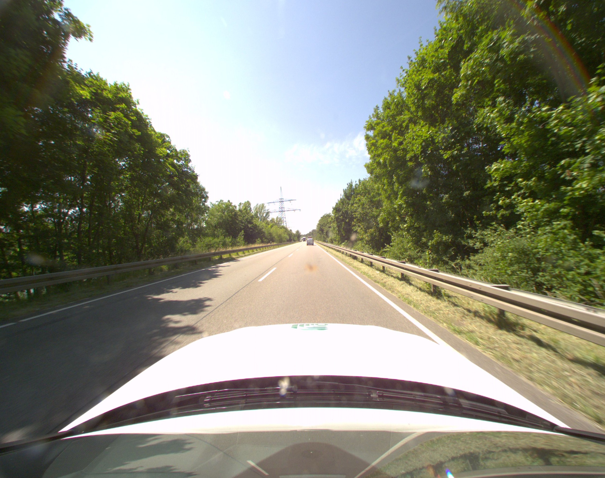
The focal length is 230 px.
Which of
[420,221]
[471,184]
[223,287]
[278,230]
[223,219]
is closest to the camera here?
[223,287]

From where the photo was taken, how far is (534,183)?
6.65 m

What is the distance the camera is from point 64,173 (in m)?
7.35

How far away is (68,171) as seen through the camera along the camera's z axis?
7.40 m

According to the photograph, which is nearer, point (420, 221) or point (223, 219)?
point (420, 221)

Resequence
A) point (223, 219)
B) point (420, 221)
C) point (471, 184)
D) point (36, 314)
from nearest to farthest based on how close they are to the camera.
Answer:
point (36, 314) < point (471, 184) < point (420, 221) < point (223, 219)

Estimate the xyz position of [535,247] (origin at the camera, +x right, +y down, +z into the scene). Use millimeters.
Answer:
(6249, 250, 6176)

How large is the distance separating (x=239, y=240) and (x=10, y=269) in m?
31.7

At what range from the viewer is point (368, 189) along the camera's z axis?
24752 millimetres

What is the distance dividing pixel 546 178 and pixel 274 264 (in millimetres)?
12203

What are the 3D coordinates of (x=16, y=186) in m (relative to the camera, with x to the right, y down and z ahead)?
(-8.64, -1.50, 6.73)

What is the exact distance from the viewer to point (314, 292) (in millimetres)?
6400

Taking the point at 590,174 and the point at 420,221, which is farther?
the point at 420,221

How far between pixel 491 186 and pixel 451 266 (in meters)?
3.85

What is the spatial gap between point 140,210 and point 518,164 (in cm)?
1951

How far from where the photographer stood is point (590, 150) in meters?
5.00

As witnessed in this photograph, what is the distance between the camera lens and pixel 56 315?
4718 millimetres

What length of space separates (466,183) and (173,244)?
64.4 ft

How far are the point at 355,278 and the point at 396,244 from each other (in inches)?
312

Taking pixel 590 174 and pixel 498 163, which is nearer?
pixel 590 174

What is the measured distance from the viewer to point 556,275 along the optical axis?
18.6 ft

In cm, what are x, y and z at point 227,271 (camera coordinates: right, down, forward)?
(-389, 164, 1108)

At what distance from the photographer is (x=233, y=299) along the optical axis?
583cm
